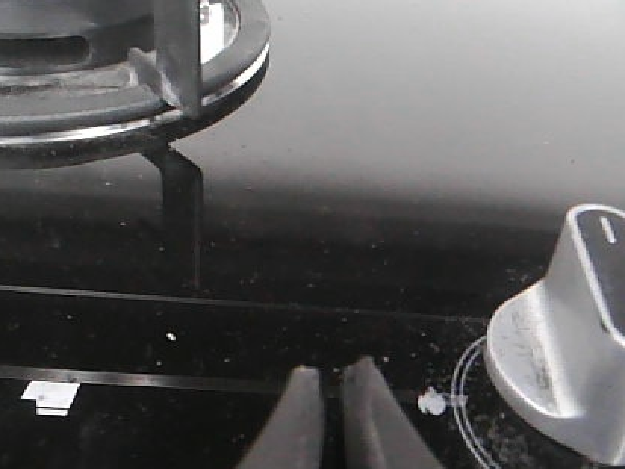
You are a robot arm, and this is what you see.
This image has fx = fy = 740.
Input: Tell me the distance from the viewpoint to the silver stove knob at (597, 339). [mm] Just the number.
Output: 139
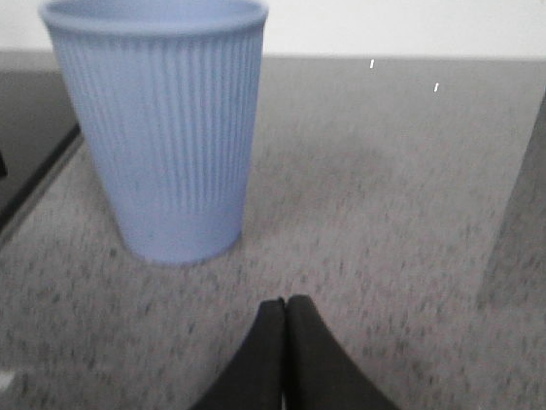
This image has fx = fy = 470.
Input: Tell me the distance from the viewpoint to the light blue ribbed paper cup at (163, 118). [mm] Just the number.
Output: 166
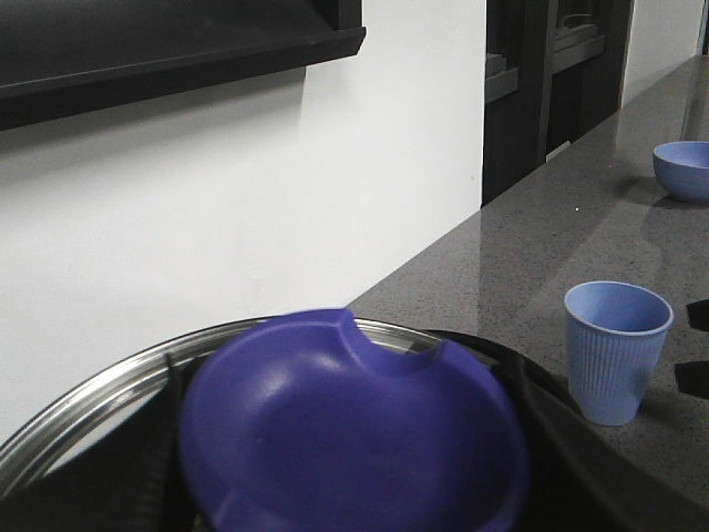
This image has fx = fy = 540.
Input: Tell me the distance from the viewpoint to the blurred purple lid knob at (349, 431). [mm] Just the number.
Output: 86
